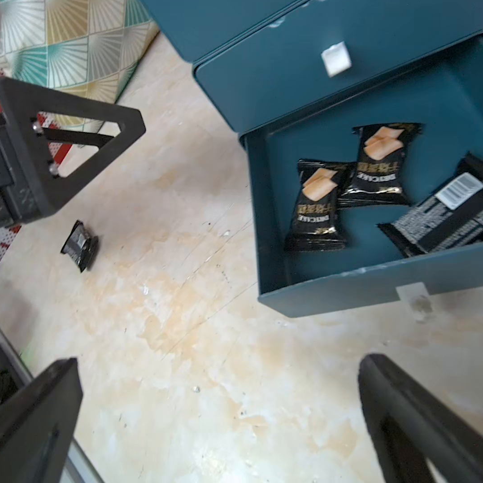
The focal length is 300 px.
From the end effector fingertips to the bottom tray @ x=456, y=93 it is thirty-one centimetres.
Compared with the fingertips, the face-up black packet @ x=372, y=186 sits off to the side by thirteen centimetres right.
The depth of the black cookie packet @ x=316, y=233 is twenty-six centimetres.
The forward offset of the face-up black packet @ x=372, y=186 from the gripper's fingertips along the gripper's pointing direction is seventeen centimetres.
